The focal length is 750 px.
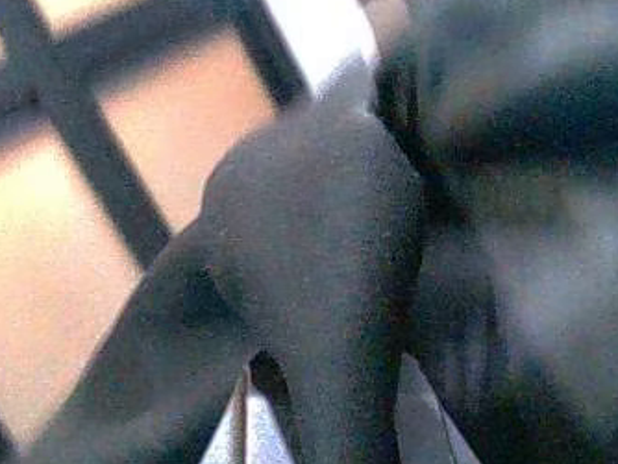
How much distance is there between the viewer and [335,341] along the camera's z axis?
0.079 m

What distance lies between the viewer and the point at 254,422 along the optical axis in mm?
75

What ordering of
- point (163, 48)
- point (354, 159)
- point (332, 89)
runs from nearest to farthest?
point (354, 159) < point (332, 89) < point (163, 48)

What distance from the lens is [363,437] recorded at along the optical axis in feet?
0.243

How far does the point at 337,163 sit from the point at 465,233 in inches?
1.12

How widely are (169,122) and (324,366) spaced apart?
844 millimetres

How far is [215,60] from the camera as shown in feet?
3.110

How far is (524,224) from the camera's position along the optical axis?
0.113 metres

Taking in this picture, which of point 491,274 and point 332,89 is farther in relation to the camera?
point 332,89

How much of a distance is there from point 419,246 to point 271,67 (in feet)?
3.056

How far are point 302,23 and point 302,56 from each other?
46mm

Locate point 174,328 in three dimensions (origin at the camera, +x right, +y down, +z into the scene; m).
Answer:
(-0.023, 0.016, 0.127)

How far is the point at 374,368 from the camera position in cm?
7.8

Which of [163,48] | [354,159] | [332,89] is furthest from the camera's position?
[163,48]

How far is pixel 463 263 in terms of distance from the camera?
115 millimetres

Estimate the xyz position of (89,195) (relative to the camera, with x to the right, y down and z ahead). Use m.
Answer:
(-0.242, -0.041, 0.812)

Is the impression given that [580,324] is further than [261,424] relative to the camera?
Yes

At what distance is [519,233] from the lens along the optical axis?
0.372 feet

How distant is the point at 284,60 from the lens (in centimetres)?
99.7

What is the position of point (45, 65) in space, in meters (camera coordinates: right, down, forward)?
(-0.285, -0.180, 0.793)

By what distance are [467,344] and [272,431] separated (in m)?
0.041

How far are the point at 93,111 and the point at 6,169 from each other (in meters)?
0.124
